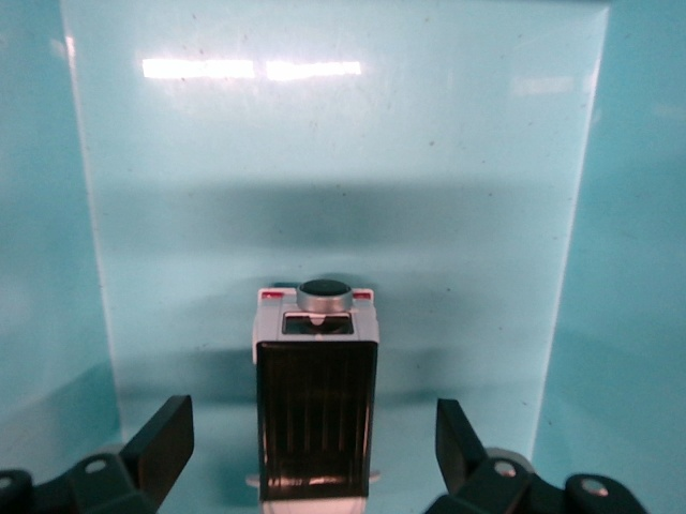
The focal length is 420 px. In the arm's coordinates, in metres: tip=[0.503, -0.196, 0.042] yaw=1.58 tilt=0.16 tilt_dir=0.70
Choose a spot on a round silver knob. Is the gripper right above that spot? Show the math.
Round silver knob: at (319, 297)
Where the gripper would land: (318, 409)
Gap right in the picture ≈ 0.001 m
Gap up in the picture ≈ 0.045 m
Picture right, in the arm's axes = (cos(yaw), sin(yaw)) = (cos(1.58), sin(1.58)) = (-0.009, 1.000)
Picture up, in the arm's axes = (-sin(yaw), cos(yaw)) = (-1.000, -0.009)
Move = gap right × picture right + gap up × picture up = 0.001 × (-0.009, 1.000) + 0.045 × (-1.000, -0.009) = (-0.045, 0.001) m
New position = tip + move = (0.503, -0.196) + (-0.045, 0.001) = (0.458, -0.195) m
Distance to move = √((-0.045)² + 0.001²) = 0.045 m
Lined up (within 0.02 m)? 0.045 ≥ 0.02, so no
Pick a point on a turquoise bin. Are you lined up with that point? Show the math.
Turquoise bin: at (473, 160)
Where the gripper would land: (318, 409)
Gap right in the picture ≈ 0.072 m
Gap up in the picture ≈ 0.094 m
Picture right, in the arm's axes = (cos(yaw), sin(yaw)) = (cos(1.58), sin(1.58)) = (-0.009, 1.000)
Picture up, in the arm's axes = (-sin(yaw), cos(yaw)) = (-1.000, -0.009)
Move = gap right × picture right + gap up × picture up = 0.072 × (-0.009, 1.000) + 0.094 × (-1.000, -0.009) = (-0.095, 0.071) m
New position = tip + move = (0.503, -0.196) + (-0.095, 0.071) = (0.408, -0.125) m
Distance to move = √((-0.095)² + 0.071²) = 0.119 m
Lined up (within 0.02 m)? 0.119 ≥ 0.02, so no
